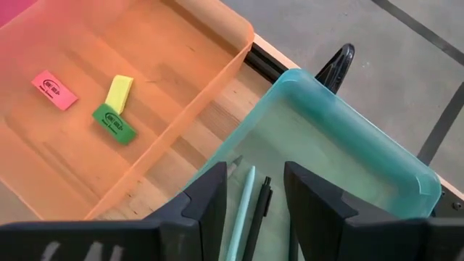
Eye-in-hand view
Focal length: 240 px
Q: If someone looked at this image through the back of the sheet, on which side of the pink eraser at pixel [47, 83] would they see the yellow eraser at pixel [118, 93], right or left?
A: Left.
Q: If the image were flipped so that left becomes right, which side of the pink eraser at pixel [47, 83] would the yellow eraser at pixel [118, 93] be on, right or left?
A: Left.
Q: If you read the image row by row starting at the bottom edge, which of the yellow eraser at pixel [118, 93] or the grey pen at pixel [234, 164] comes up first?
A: The grey pen.
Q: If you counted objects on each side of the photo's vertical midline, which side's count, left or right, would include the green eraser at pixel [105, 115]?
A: Left.
